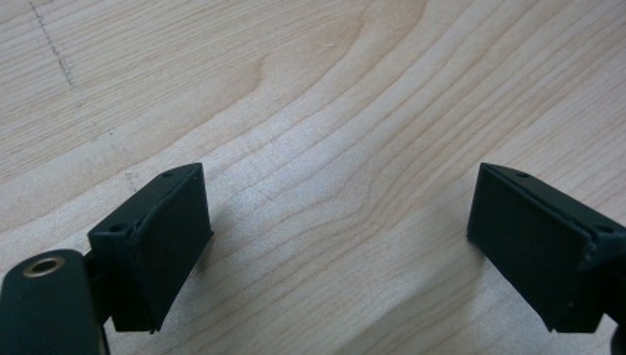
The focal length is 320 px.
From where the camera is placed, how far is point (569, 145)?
11.3 cm

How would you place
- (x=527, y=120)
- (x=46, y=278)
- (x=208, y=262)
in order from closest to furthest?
(x=46, y=278) → (x=208, y=262) → (x=527, y=120)

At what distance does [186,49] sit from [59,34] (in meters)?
0.057

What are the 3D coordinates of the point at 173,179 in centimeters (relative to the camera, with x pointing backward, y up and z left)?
(-7.9, 0.0, 3.4)

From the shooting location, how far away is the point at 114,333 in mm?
81

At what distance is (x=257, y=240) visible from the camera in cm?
10.0

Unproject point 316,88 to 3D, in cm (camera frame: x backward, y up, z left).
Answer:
(-12.5, 3.5, -0.1)

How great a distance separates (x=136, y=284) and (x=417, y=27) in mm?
141

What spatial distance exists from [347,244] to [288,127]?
47mm

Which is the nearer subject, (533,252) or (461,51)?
(533,252)

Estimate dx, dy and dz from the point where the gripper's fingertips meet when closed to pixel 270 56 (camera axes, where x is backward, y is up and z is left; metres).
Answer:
(-0.019, 0.057, 0.027)

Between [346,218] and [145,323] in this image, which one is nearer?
[145,323]

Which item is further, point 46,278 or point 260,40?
point 260,40

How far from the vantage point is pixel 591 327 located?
6.3 centimetres

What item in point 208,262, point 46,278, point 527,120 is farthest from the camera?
point 527,120

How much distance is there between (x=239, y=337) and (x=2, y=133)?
115mm

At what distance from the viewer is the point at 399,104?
12.2 centimetres

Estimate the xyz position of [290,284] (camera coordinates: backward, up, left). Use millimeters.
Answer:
(-95, -31, 7)

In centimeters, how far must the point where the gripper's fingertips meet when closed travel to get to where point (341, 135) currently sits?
2.3

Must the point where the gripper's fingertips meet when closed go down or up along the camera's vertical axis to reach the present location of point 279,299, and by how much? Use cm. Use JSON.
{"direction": "down", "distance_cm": 2.8}

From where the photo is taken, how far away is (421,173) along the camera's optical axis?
109 millimetres

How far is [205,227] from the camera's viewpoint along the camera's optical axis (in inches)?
3.76

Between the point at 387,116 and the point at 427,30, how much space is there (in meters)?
0.050

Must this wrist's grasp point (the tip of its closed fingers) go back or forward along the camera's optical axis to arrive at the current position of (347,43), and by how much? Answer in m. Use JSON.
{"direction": "forward", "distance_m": 0.022}

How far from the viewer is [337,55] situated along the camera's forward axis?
133 millimetres

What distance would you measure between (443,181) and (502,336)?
0.157ft

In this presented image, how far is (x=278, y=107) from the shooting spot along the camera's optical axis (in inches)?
4.78
